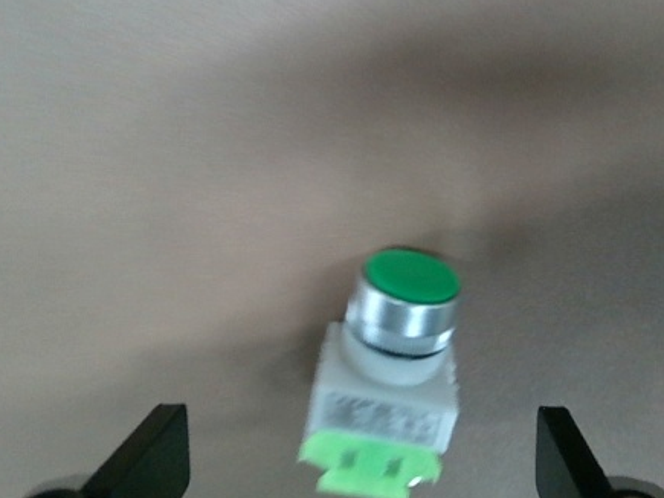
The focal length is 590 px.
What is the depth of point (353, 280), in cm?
17.0
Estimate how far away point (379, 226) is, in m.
0.163
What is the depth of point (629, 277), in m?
0.169
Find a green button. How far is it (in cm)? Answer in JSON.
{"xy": [412, 277], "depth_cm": 15.3}
